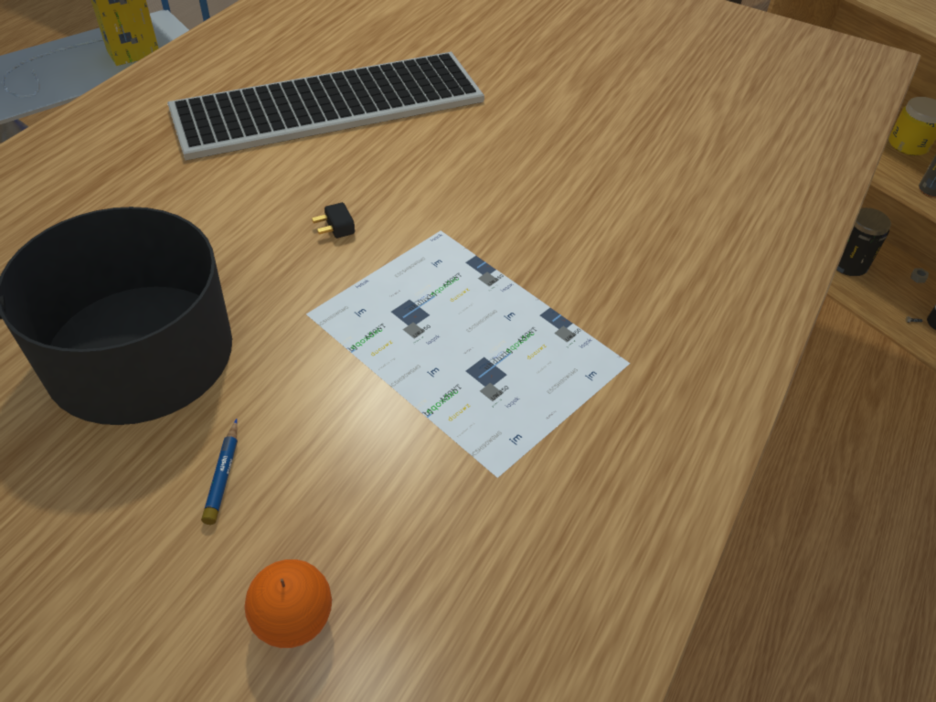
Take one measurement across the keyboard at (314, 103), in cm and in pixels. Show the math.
True size ≈ 42.9 cm
Edges: (176, 131), (468, 74)
Size in pixels = √((468 - 176)² + (131 - 74)²) = 298 px
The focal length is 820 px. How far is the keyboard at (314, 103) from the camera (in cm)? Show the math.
Distance = focal length · true size / size in pixels = 820 · 42.9 / 298 = 118.0 cm
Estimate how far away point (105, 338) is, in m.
0.88
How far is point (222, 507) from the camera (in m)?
0.76
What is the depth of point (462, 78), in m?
1.23
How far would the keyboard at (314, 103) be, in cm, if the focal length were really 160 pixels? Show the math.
Distance = focal length · true size / size in pixels = 160 · 42.9 / 298 = 23.0 cm
